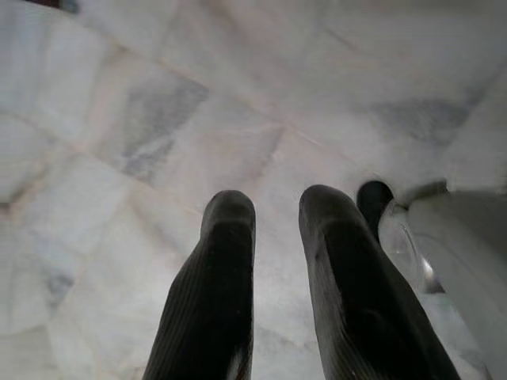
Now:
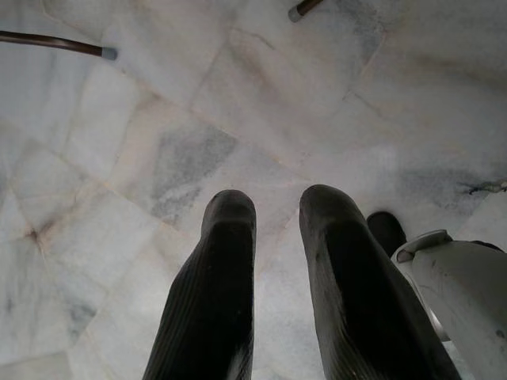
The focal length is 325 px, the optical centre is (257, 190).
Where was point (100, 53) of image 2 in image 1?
[57, 4]
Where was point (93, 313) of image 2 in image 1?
[70, 283]
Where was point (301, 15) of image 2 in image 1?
out of view
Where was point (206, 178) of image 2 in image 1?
[178, 130]
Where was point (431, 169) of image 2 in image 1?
[406, 102]
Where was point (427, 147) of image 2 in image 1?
[401, 79]
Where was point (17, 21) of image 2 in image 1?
out of view
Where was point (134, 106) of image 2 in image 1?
[100, 61]
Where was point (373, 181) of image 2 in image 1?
[349, 119]
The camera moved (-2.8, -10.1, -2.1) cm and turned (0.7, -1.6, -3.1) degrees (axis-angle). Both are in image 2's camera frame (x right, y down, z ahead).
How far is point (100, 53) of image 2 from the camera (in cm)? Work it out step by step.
Match in image 1: (57, 4)
Lens distortion: small
Without the rotation = (57, 4) rotated by (-0.7, 1.6, 3.1) degrees = (81, 2)
Disparity in y = 2 - 53 = -51 px
Pixels from centre = 2 - 190 = -188 px
Depth = (focal length × move down - pixels from centre × move ahead) / disparity = (325 × (-10.1) - (-188) × (-2.1)) / (-51) = (-3282.5 - 394.8) / (-51) = -3677.3 / (-51) = 72.1 cm
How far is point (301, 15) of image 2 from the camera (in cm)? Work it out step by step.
Match in image 1: out of view, so can't triangulate
Depth ≈ 62.8 cm
